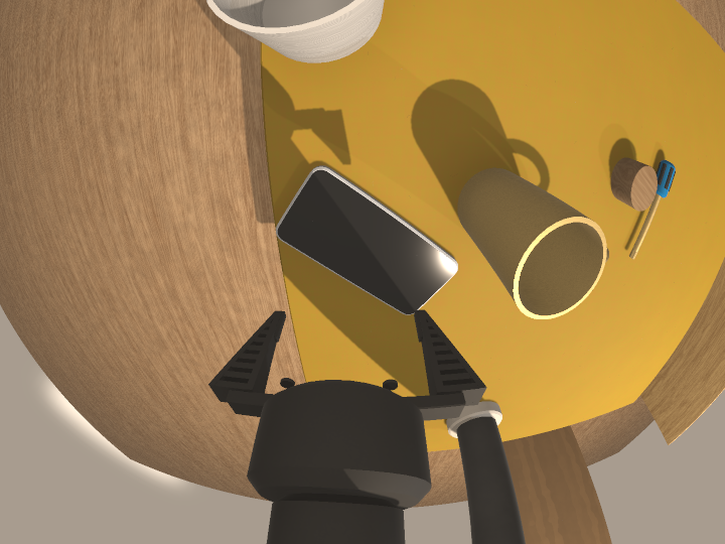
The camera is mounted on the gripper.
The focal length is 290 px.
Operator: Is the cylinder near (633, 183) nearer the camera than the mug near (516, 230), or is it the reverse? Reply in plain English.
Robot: In the comparison between the cylinder near (633, 183) and the mug near (516, 230), the closer to the camera is the mug.
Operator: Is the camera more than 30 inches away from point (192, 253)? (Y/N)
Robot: Y.
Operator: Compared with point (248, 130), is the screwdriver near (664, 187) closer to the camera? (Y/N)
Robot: Y.
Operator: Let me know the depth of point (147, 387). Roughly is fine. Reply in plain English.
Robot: In this image, the depth of point (147, 387) is roughly 1.59 metres.
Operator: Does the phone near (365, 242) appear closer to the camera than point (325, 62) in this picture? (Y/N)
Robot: N.
